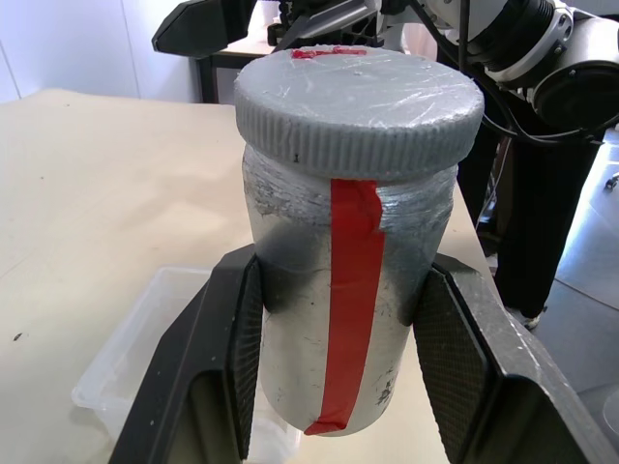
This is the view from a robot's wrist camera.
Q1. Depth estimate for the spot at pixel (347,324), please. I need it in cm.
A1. That's 8.0 cm.

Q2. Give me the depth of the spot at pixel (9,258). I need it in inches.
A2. I'd say 12.5 in.

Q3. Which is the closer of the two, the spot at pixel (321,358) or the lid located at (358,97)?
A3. The lid located at (358,97) is closer to the camera.

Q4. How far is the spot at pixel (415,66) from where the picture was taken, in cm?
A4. Roughly 8.4 cm.

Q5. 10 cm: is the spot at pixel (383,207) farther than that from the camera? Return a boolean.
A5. False

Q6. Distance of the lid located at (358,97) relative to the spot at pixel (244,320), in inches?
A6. They're about 1.8 in apart.

